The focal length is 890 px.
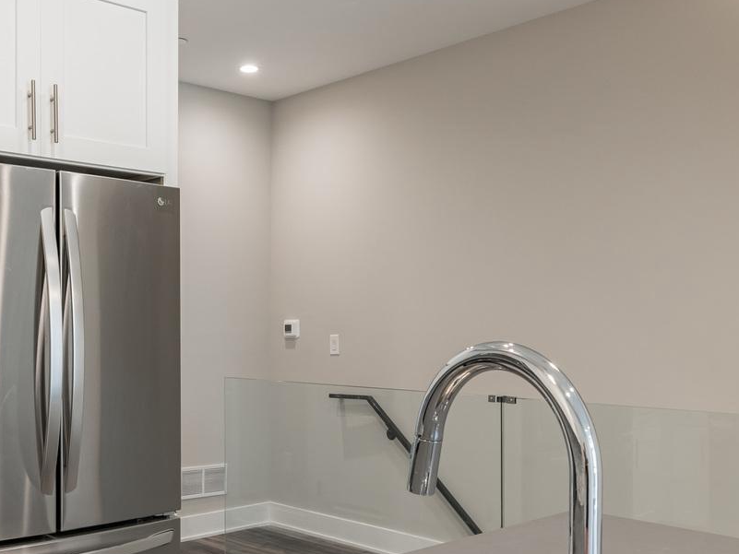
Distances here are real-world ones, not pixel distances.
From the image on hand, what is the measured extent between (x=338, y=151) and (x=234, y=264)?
892 mm

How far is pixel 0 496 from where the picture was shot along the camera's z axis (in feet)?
6.92

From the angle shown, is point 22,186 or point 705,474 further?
point 705,474

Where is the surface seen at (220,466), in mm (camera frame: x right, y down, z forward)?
(-865, 1099, 5007)

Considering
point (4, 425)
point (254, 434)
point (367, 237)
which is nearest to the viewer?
point (4, 425)

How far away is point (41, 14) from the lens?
95.0 inches

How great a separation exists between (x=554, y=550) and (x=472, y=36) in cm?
340

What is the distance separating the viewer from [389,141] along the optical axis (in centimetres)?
497

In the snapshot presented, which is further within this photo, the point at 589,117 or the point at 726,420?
the point at 589,117

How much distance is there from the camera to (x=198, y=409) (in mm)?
4963

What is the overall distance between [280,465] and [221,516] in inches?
68.0

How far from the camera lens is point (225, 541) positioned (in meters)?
3.42

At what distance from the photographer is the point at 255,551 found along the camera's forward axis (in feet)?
10.9

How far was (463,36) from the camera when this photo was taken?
4.54 metres

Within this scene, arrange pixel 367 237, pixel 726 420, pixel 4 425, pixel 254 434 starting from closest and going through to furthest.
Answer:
pixel 4 425, pixel 726 420, pixel 254 434, pixel 367 237

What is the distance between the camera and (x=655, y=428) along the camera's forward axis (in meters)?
2.91

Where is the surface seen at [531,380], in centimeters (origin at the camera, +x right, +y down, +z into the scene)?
(15, 10, 87)

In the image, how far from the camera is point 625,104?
13.1 feet

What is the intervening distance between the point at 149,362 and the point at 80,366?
26 cm

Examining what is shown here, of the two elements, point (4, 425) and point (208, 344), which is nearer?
point (4, 425)

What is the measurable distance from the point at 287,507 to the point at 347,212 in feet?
7.18

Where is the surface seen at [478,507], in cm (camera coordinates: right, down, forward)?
(37, 81, 314)

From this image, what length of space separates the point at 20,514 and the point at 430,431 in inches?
63.7
